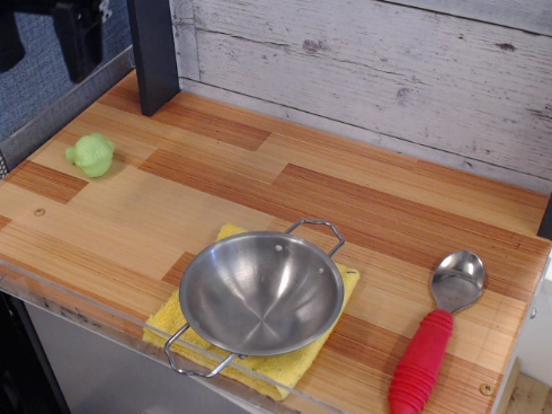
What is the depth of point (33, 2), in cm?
38.5
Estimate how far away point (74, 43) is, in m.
0.381
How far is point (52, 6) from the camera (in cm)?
38.1
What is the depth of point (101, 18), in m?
0.377
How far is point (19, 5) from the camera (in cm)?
38.9
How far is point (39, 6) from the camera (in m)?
0.384
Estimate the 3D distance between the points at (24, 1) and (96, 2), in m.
0.046
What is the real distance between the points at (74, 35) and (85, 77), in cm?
2.8
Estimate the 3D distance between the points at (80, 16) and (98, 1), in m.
0.013
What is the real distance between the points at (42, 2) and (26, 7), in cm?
1.3
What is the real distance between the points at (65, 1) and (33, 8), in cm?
3.0
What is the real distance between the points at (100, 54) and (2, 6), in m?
0.060
